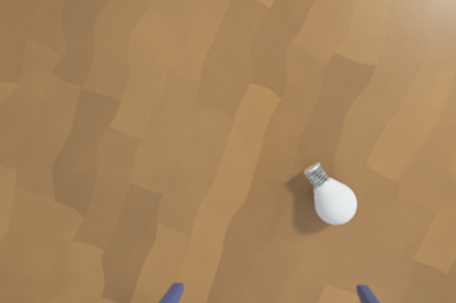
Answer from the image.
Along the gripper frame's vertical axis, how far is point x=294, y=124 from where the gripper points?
up: 6.7 centimetres

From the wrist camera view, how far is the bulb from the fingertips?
roughly 7.1 centimetres

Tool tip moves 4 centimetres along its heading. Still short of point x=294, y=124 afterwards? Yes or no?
yes

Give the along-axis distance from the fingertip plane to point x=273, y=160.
roughly 7.9 centimetres

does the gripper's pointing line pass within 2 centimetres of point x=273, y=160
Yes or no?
no

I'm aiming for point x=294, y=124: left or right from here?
right

